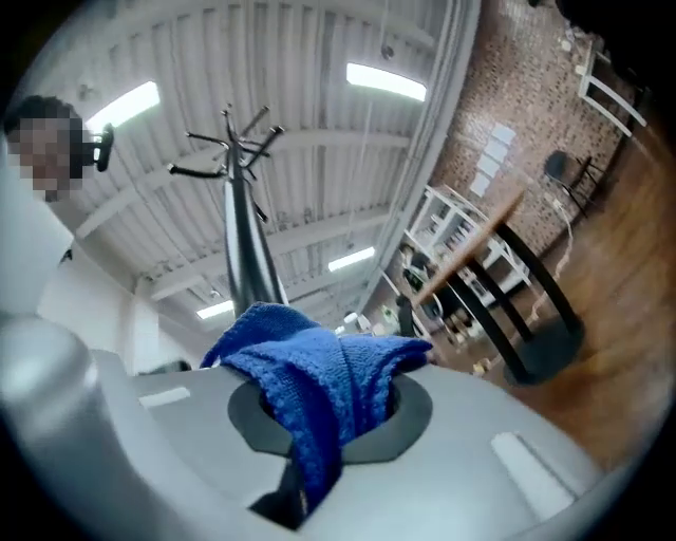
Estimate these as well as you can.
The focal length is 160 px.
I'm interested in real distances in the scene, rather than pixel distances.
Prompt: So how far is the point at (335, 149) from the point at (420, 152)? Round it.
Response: Just about 167 centimetres.

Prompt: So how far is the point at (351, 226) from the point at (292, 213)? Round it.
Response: Just about 125 centimetres.

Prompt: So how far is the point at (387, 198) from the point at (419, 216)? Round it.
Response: Just about 131 centimetres.

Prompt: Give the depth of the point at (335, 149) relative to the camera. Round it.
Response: Close to 224 centimetres.

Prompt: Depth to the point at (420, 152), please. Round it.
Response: I'd say 244 centimetres.

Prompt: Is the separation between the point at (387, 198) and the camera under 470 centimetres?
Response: yes

